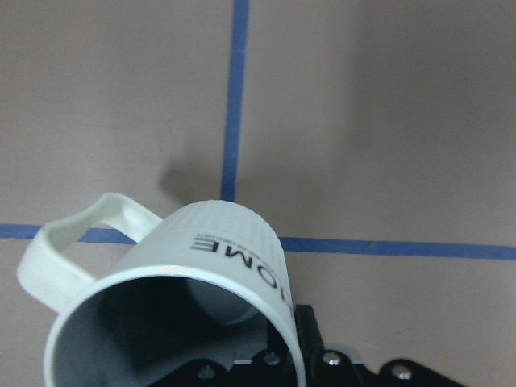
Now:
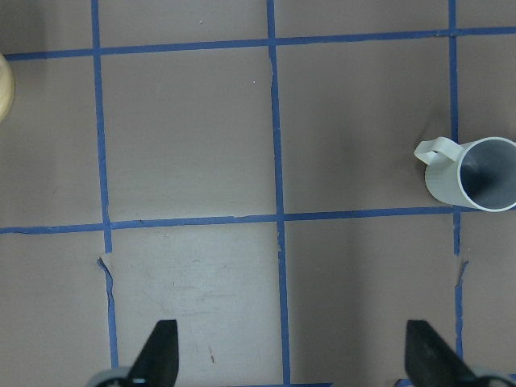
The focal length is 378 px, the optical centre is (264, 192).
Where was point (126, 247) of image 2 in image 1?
out of view
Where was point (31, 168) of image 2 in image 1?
out of view
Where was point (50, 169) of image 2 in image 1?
out of view
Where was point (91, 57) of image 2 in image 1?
out of view
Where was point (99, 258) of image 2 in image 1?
out of view
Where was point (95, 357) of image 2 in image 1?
out of view
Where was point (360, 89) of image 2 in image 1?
out of view
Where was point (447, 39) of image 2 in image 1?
out of view
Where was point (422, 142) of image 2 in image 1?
out of view
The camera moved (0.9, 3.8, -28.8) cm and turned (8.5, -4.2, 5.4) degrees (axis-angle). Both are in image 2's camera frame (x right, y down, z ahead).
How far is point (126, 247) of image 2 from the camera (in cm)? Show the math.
Match in image 1: out of view, so can't triangulate
Depth: about 52.2 cm
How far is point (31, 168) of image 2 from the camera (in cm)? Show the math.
Match in image 1: out of view, so can't triangulate
Depth: about 51.4 cm
